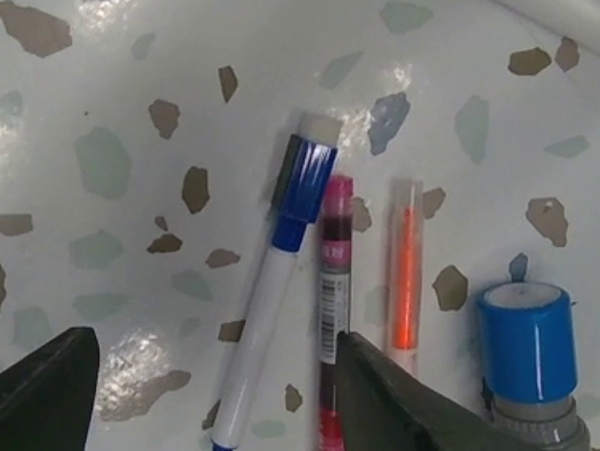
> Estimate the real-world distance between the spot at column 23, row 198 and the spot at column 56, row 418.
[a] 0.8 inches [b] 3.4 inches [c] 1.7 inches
b
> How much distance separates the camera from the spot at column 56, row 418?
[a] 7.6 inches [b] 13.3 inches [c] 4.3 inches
c
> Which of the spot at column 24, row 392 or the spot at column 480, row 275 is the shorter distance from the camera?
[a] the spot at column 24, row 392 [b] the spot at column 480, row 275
a
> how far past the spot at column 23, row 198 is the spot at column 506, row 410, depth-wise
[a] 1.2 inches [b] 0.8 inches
a
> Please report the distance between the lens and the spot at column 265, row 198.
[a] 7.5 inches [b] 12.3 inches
a
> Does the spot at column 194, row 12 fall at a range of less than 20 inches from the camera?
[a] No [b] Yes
b
